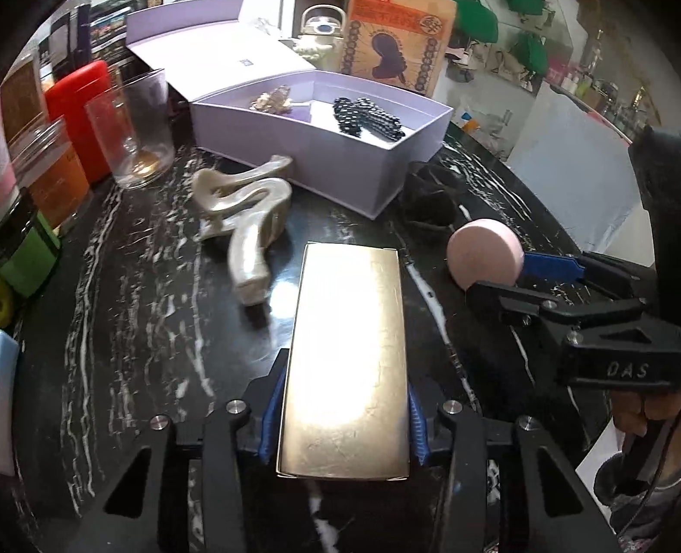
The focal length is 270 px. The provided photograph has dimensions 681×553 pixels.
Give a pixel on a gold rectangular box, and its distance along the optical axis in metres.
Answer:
[347,358], 0.091 metres

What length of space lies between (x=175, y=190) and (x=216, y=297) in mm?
134

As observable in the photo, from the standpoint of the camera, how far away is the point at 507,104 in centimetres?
152.4

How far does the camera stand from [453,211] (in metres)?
0.178

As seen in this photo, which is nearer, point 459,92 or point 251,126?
point 251,126

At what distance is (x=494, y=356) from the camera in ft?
0.459

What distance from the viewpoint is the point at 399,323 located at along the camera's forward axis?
10.1cm

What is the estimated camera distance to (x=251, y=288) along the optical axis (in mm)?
122

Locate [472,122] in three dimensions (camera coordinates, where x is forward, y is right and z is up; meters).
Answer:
(1.625, 1.015, 1.206)

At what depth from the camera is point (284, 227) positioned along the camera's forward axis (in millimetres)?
182

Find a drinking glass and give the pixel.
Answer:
[130, 129]

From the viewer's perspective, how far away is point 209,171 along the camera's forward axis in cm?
14.0

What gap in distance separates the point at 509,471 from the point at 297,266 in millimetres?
151

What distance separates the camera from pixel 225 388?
11.4cm

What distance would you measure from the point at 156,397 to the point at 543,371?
0.784 ft

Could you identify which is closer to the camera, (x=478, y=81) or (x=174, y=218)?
(x=174, y=218)

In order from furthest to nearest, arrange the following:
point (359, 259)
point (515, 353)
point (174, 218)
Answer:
1. point (174, 218)
2. point (515, 353)
3. point (359, 259)

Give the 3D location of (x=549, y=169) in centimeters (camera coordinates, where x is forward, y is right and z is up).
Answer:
(58.6, 64.6, 34.3)

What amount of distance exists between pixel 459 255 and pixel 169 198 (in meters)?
0.236
